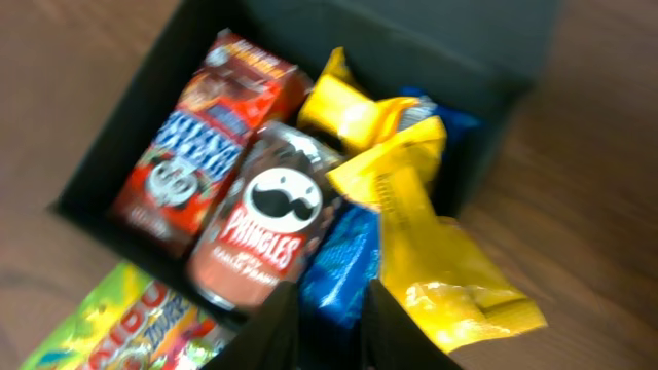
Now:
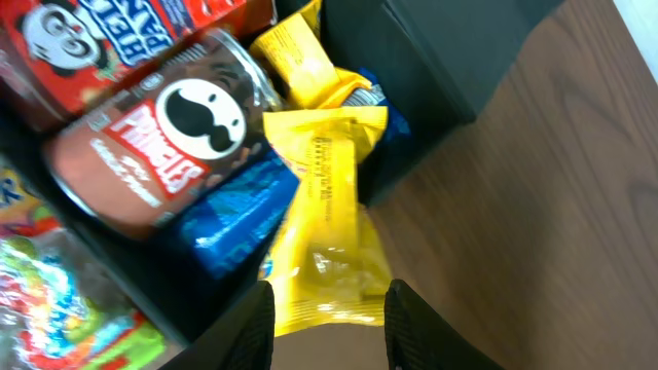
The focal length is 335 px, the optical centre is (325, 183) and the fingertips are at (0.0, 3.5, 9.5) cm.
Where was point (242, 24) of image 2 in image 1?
[285, 106]
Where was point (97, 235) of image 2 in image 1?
[239, 322]
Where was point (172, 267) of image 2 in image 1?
[309, 330]
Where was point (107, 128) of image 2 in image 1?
[219, 237]
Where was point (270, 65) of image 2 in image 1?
[319, 128]
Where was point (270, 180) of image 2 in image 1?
[361, 224]
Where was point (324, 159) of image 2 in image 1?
[391, 194]
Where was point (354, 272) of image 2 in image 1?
[460, 290]
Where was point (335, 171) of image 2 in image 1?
[405, 200]
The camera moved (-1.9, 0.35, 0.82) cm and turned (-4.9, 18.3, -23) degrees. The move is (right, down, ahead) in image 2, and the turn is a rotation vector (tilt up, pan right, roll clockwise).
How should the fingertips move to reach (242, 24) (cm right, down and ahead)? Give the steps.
Same point in image 1: (285, 106)
Lens distortion: small
Corrected for the turn = (285, 106) rotated by (4.9, -18.3, 23) degrees = (213, 35)
Disparity in x = 213 − 242 = -29 px
Pixels from centre = 213 − 325 = -112 px
Depth = (focal length × move right − pixels from centre × move ahead) / disparity = (335 × (-1.9) − (-112) × 0.82) / (-29) = (-636.5 − (-91.84)) / (-29) = -544.66 / (-29) = 18.8 cm
Right of the camera = (x − centre x) × depth / focal length = (242 − 325) × 18.8 / 335 = -4.7 cm
Down from the camera = (y − centre y) × depth / focal length = (24 − 183) × 18.8 / 335 = -8.9 cm
From the fingertips = (right, down, depth) − fingertips = (-4.7, -8.9, 18.8) − (0.0, 3.5, 9.5) = (-4.7, -12.4, 9.3) cm
Between the fingers? no
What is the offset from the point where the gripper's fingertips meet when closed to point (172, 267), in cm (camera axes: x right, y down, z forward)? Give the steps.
Same point in image 1: (309, 330)
Lens distortion: small
Corrected for the turn = (309, 330) rotated by (4.9, -18.3, 23) degrees = (145, 269)
Disparity in x = 145 − 172 = -27 px
Pixels from centre = 145 − 325 = -180 px
Depth = (focal length × move right − pixels from centre × move ahead) / disparity = (335 × (-1.9) − (-180) × 0.82) / (-27) = (-636.5 − (-147.6)) / (-27) = -488.9 / (-27) = 18.1 cm
Right of the camera = (x − centre x) × depth / focal length = (172 − 325) × 18.1 / 335 = -8.3 cm
Down from the camera = (y − centre y) × depth / focal length = (267 − 183) × 18.1 / 335 = 4.5 cm
From the fingertips = (right, down, depth) − fingertips = (-8.3, 4.5, 18.1) − (0.0, 3.5, 9.5) = (-8.3, 1.0, 8.6) cm
Between the fingers? no
